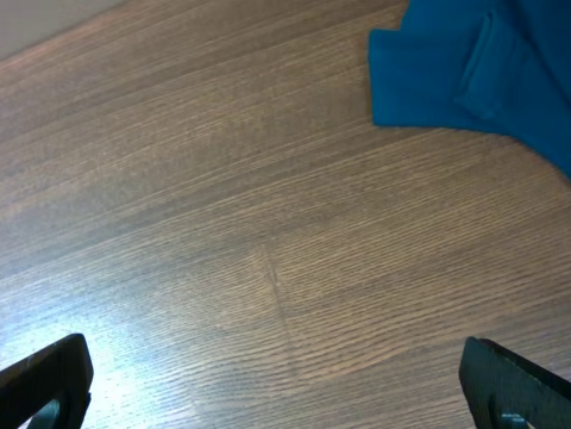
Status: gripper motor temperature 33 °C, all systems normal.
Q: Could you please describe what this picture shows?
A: A brown wood-grain surface with a piece of blue fabric at the upper right, a bright reflection at the lower left, and two black gripper fingers at the bottom corners.
Q: What depth does the camera see the spot at pixel [58, 22] at?
A: 36.9 cm.
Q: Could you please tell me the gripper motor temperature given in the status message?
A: 33 °C.
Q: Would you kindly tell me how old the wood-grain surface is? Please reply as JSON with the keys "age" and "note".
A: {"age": null, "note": "The age of the surface can't be told from the photo."}
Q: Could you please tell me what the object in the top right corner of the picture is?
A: It is a piece of blue fabric, possibly a garment.
